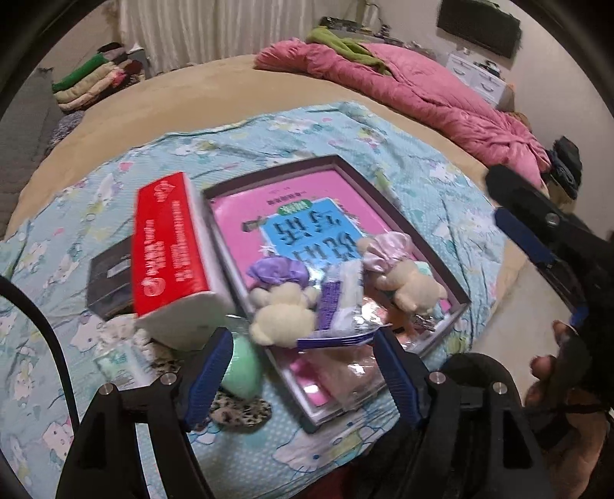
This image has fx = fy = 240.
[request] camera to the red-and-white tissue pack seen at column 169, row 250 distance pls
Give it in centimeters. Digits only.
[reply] 17.5
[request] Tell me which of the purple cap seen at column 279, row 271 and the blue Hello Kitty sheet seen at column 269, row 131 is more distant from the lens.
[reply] blue Hello Kitty sheet
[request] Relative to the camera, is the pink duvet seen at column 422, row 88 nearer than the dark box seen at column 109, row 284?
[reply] no
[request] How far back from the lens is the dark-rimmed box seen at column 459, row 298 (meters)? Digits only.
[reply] 0.248
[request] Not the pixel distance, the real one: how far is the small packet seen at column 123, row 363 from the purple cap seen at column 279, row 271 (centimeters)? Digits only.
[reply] 17.9
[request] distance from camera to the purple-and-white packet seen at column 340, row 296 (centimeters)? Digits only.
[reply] 19.5
